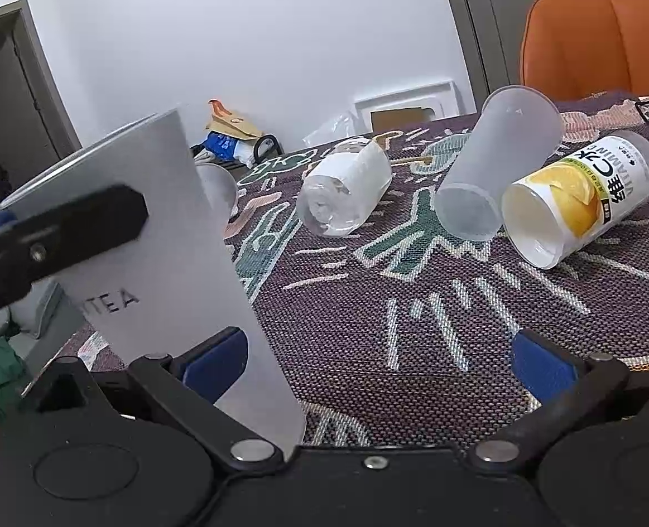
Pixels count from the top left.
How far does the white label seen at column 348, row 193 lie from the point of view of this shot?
~36.5 centimeters
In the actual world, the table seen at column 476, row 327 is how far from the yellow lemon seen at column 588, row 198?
~10.7 centimeters
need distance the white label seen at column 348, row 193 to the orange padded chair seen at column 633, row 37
~70.1 centimeters
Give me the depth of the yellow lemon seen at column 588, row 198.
~21.6 centimeters
